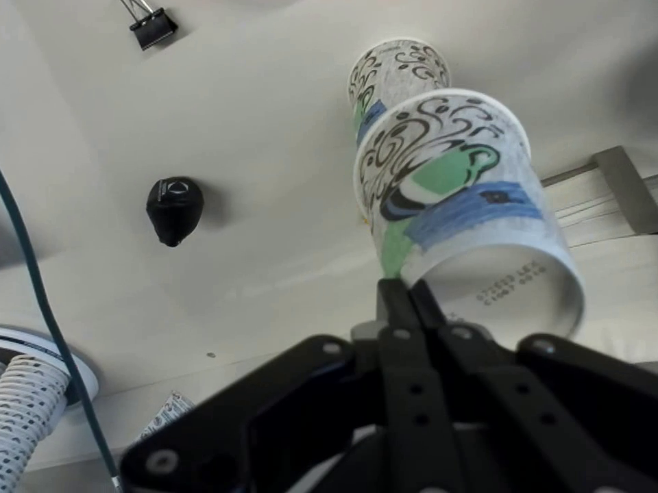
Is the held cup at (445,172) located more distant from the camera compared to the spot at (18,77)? No
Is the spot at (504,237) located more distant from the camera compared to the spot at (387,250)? No
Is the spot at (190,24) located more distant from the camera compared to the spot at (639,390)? Yes
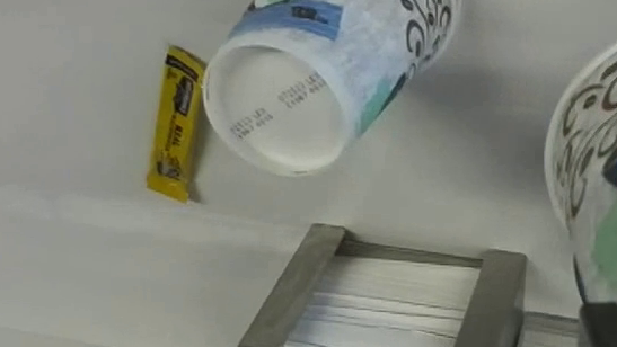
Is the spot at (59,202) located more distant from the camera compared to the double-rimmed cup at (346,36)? Yes
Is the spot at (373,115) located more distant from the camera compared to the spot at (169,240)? No
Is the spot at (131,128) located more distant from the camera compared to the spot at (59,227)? No
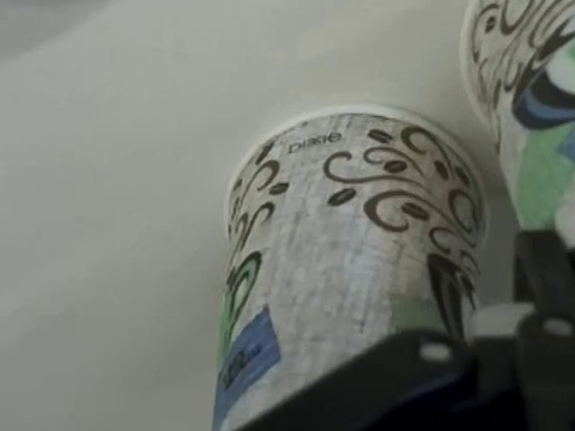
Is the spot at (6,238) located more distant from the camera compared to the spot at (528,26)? Yes
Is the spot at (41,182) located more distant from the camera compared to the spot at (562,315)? Yes
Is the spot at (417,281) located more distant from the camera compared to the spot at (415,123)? No
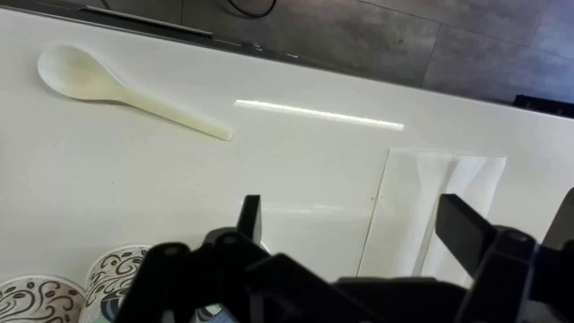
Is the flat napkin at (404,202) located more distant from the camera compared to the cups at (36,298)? Yes
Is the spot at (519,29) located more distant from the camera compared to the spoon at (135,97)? Yes
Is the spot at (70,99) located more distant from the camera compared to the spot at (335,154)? No
